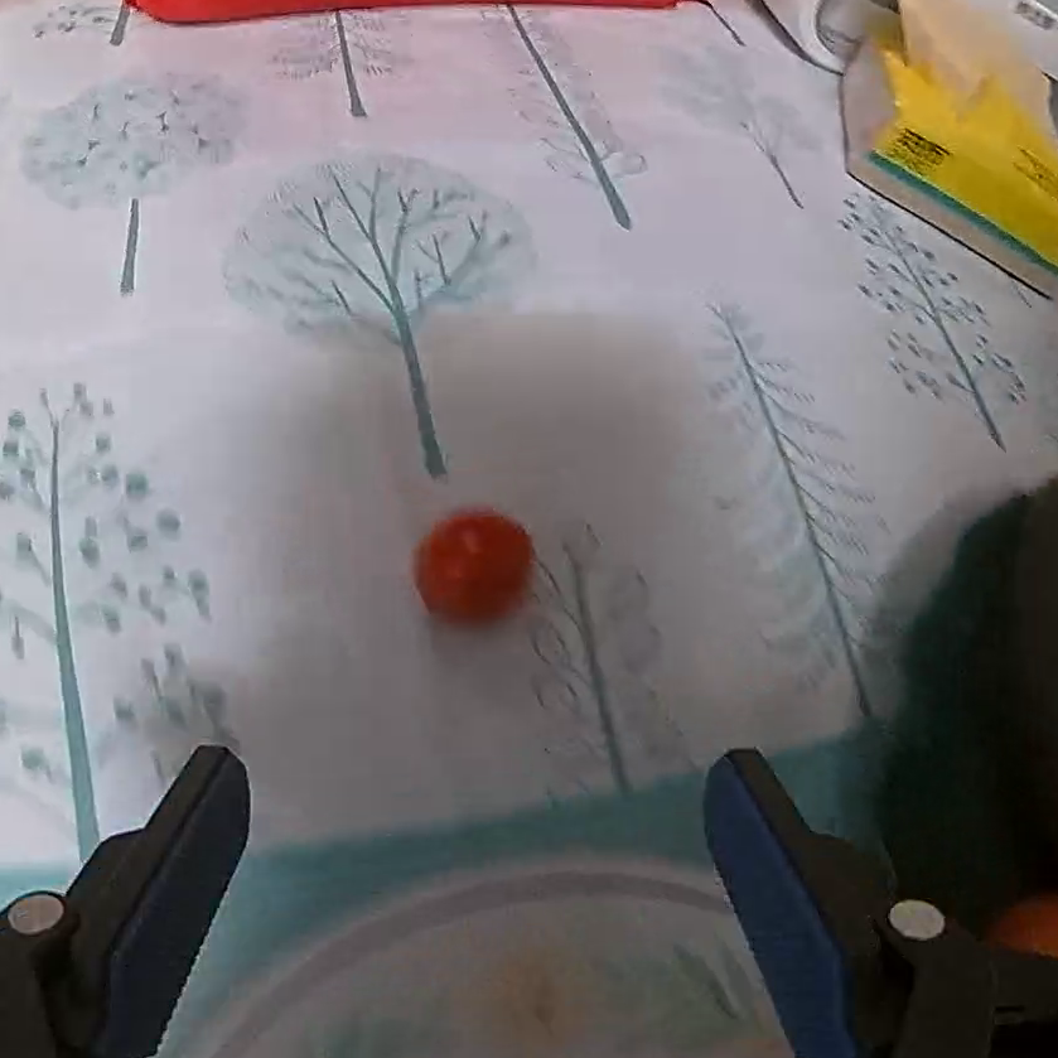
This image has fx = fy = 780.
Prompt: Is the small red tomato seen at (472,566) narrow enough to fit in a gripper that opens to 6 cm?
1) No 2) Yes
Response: 2

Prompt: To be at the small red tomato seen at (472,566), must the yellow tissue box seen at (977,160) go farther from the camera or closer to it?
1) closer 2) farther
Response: 1

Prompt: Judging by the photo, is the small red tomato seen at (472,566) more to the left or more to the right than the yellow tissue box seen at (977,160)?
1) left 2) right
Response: 1

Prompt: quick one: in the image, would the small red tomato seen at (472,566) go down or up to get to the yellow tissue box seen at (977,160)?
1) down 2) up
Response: 2

